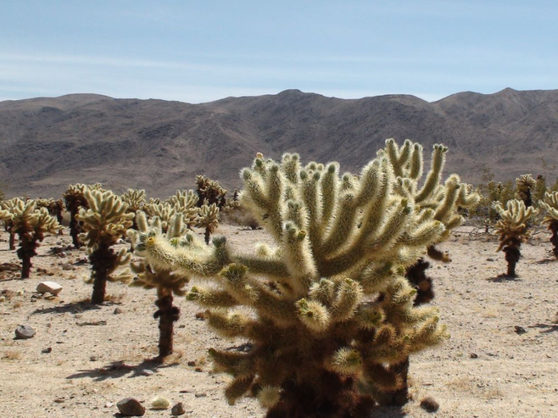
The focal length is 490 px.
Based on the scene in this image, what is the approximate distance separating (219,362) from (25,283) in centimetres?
1056

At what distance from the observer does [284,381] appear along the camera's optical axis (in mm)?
3916

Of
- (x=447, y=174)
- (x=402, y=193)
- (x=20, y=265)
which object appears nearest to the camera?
(x=402, y=193)

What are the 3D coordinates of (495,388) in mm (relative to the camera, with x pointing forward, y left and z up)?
(5949, -2618, -2179)

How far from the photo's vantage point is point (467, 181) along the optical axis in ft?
167

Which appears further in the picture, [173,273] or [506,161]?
[506,161]

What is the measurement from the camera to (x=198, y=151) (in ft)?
241

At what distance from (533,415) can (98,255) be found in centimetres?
896

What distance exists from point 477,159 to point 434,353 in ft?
189

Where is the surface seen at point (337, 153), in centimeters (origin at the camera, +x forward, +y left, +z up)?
(6912, -825, 777)

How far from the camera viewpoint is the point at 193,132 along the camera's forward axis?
78.3 meters

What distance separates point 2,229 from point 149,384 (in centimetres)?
2485

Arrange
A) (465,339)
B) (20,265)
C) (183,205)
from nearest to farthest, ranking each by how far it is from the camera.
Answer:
1. (465,339)
2. (20,265)
3. (183,205)

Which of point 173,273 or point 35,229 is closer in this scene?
point 173,273

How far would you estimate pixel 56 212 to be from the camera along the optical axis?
25906 mm

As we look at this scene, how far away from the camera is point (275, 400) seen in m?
3.65

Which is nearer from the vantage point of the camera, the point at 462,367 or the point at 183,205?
the point at 462,367

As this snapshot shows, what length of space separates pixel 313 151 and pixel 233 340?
6989 centimetres

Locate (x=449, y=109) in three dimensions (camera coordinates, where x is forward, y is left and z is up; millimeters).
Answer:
(76375, -26571, 15432)

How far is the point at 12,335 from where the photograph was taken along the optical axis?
8812 mm

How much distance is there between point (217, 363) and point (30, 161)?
256 ft

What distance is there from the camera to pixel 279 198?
13.5 ft

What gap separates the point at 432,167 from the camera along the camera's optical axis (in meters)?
7.09
